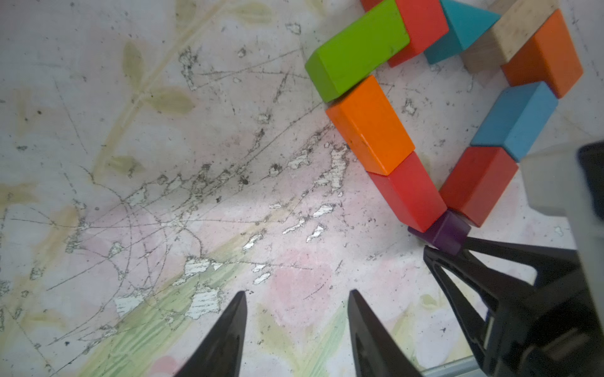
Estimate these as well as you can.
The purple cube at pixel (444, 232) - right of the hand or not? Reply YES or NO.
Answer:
YES
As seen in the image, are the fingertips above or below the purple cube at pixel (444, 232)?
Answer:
below
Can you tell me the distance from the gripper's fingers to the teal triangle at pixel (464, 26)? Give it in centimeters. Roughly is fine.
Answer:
20
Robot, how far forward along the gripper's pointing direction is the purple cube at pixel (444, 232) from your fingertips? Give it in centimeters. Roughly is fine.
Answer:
8
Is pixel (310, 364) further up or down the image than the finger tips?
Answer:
down
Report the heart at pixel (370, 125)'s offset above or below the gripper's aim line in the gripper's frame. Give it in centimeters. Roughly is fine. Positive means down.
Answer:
-6
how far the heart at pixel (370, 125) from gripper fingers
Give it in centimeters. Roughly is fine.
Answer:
11
